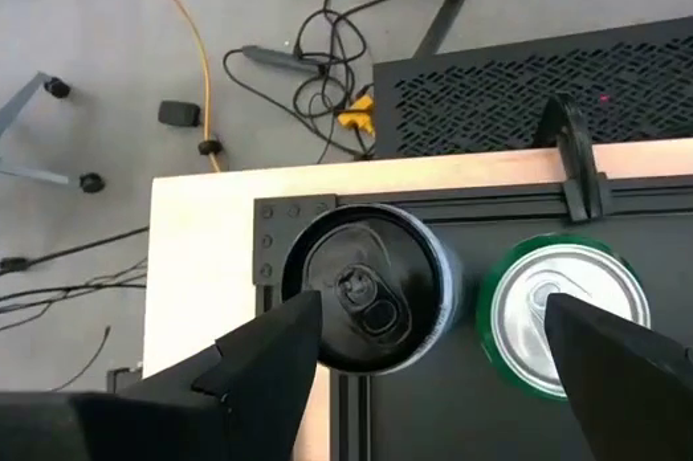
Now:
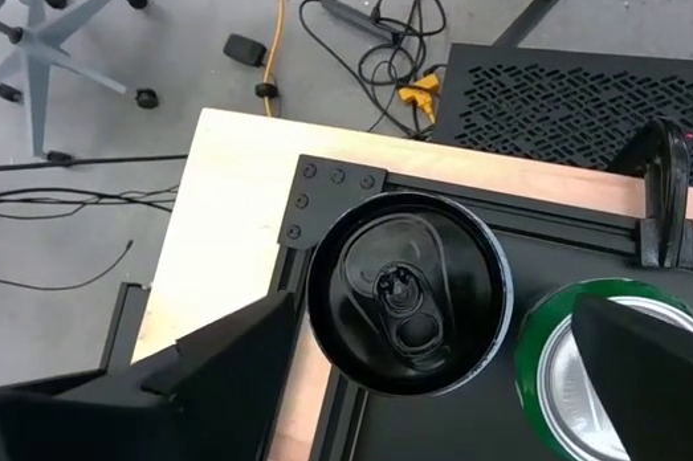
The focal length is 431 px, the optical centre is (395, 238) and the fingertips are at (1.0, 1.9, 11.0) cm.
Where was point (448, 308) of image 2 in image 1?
[399, 291]
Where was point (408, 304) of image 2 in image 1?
[366, 296]
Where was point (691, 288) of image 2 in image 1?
[614, 230]
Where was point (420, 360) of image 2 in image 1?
[387, 339]
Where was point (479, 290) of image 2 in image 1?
[421, 271]
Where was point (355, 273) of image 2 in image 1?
[319, 283]
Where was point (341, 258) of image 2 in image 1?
[307, 275]
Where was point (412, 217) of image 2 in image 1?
[355, 226]
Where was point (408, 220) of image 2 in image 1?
[352, 229]
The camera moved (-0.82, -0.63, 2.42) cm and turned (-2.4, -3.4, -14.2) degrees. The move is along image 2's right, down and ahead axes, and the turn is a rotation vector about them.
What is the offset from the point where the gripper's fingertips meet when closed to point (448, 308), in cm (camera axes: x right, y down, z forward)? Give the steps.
Match in image 1: (399, 291)
Lens distortion: small
Without the rotation = (399, 291) rotated by (2.4, 3.4, 14.2) degrees = (413, 276)
Disparity in x = 413 - 448 = -35 px
Pixels from centre = 413 - 395 = 18 px
Depth = (focal length · move right - pixels from centre · move ahead) / disparity = (431 · (-0.82) - 18 · 2.42) / (-35) = (-353.42 - 43.56) / (-35) = -396.98 / (-35) = 11.3 cm
Right of the camera = (x - centre x) · depth / focal length = (448 - 395) · 11.3 / 431 = 1.4 cm
Down from the camera = (y - centre y) · depth / focal length = (308 - 238) · 11.3 / 431 = 1.8 cm
From the fingertips = (right, down, depth) - fingertips = (1.4, 1.8, 11.3) - (1.0, 1.9, 11.0) = (0.4, -0.1, 0.3) cm
Would the fingertips close on that exact spot? yes
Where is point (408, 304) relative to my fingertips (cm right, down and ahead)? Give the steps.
Match in image 1: (366, 296)
Lens distortion: small
Without the rotation = (366, 296) rotated by (2.4, 3.4, 14.2) degrees = (380, 272)
Disparity in y = 272 - 304 = -32 px
Pixels from centre = 272 - 238 = 34 px
Depth = (focal length · move down - pixels from centre · move ahead) / disparity = (431 · (-0.63) - 34 · 2.42) / (-32) = (-271.53 - 82.28) / (-32) = -353.81 / (-32) = 11.1 cm
Right of the camera = (x - centre x) · depth / focal length = (408 - 395) · 11.1 / 431 = 0.3 cm
Down from the camera = (y - centre y) · depth / focal length = (304 - 238) · 11.1 / 431 = 1.7 cm
From the fingertips = (right, down, depth) - fingertips = (0.3, 1.7, 11.1) - (1.0, 1.9, 11.0) = (-0.7, -0.2, 0.1) cm
Would the fingertips close on that exact spot? yes
